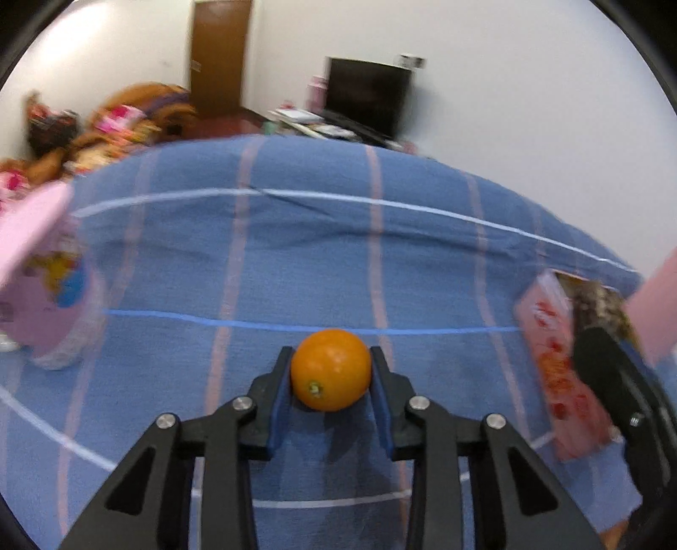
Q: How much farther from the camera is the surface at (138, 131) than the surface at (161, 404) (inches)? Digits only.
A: 43.3
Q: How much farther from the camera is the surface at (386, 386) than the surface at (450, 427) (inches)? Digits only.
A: 1.0
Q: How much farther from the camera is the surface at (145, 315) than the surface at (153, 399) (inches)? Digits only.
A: 1.2
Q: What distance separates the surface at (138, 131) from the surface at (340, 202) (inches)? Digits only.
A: 79.8
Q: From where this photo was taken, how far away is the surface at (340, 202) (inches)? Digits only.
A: 6.6
